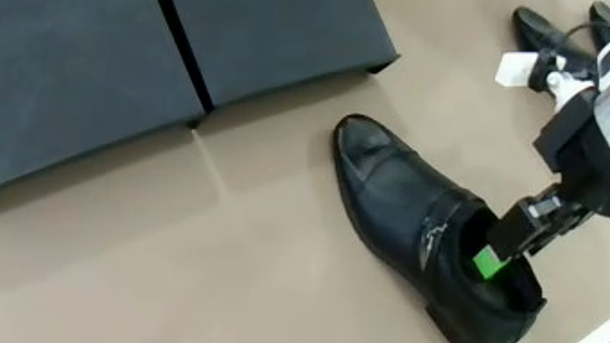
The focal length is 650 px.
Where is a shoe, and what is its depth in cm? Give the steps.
Position in the image: (424, 225)
Endpoints: (339, 124), (521, 335)
Apparent span = √((521 − 339)² + (335 − 124)²) = 279 px
True span ≈ 26.7 cm
Distance from the camera = focal length × true span / apparent span = 650 × 26.7 / 279 = 62.2 cm
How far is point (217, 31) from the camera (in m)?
0.578
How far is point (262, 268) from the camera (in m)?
0.587
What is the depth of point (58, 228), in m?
0.550
